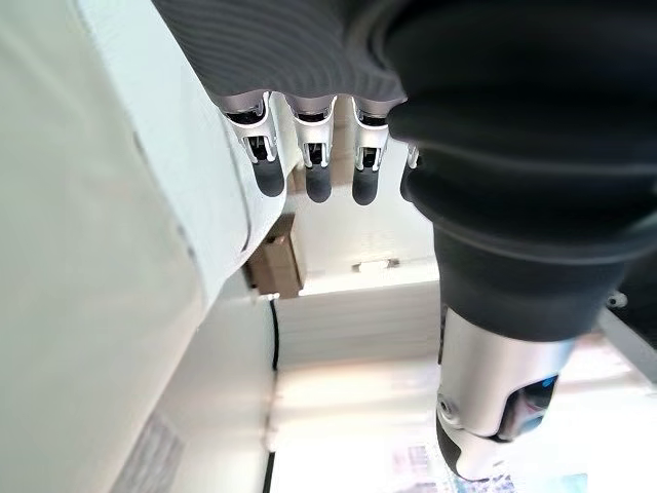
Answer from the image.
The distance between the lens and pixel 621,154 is 5.4 centimetres.
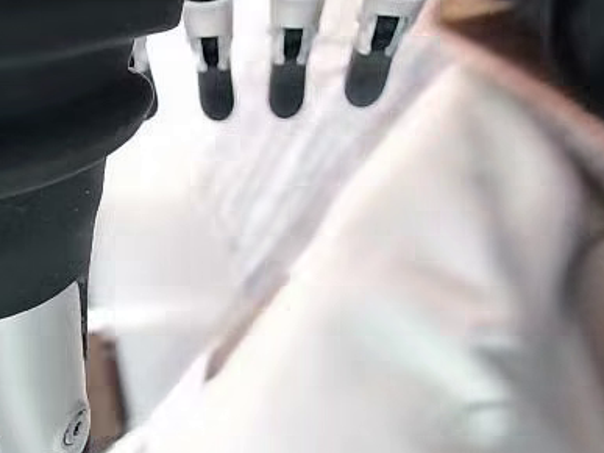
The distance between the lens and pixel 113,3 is 6.1 centimetres.
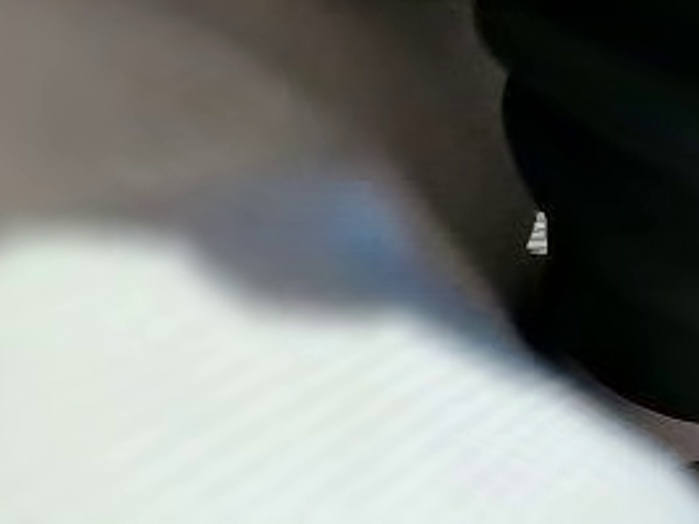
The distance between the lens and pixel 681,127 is 7.6 centimetres.
